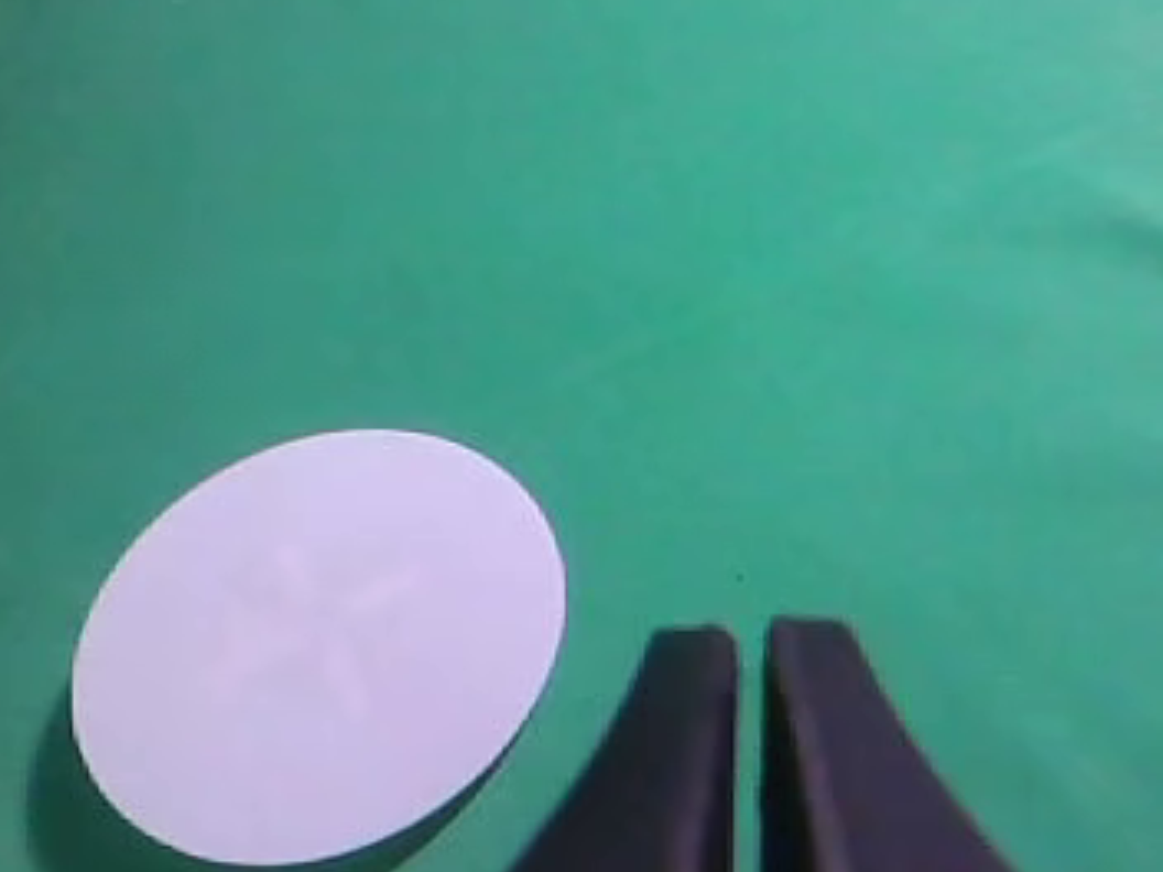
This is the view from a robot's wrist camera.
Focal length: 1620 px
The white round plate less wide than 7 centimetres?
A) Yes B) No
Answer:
B
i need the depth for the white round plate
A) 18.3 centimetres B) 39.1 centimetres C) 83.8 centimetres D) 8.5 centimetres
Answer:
B
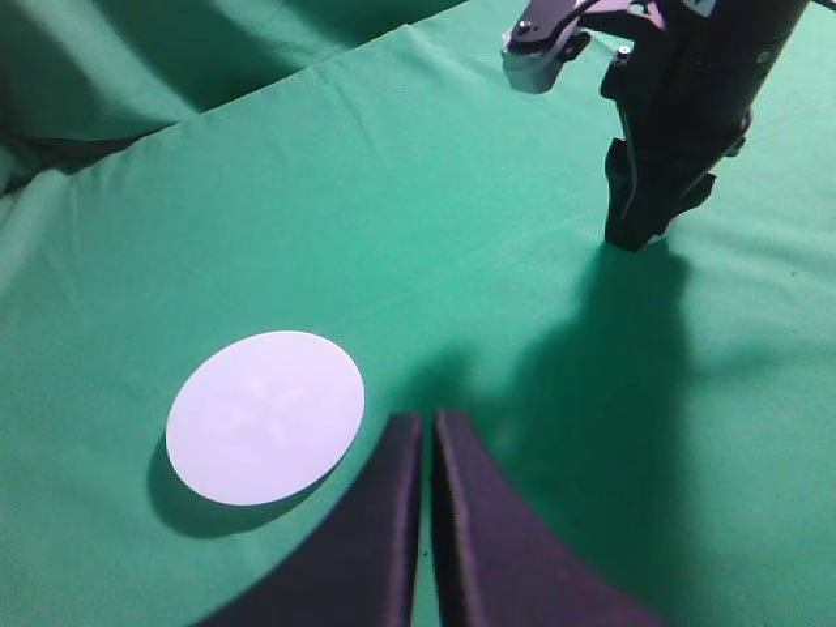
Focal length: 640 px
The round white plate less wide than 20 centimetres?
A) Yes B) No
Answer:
A
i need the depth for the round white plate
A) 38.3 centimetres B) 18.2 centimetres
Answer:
A
